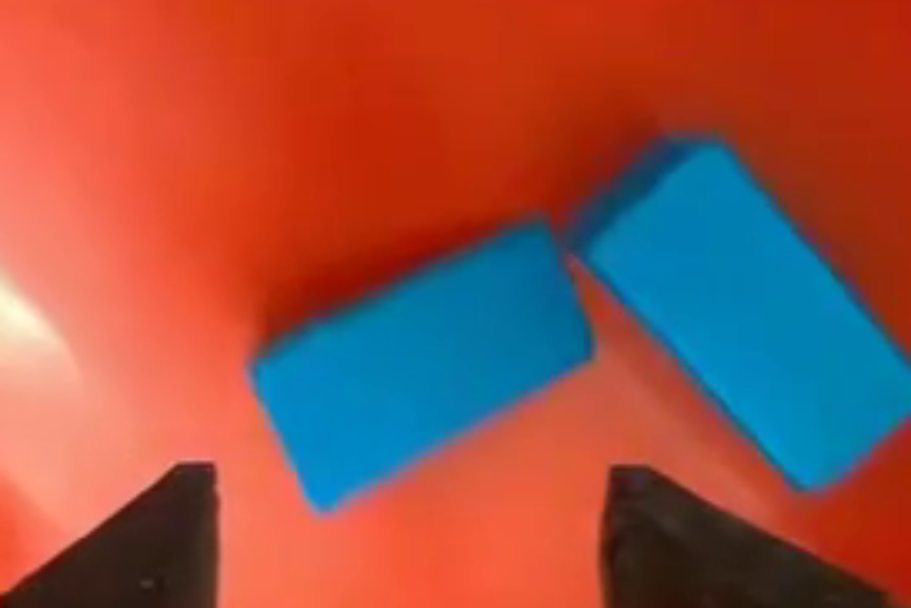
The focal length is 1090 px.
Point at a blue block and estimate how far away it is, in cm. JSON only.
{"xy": [378, 382], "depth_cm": 20.1}
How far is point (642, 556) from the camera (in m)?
0.093
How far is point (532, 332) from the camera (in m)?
0.205
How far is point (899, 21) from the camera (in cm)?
20.4
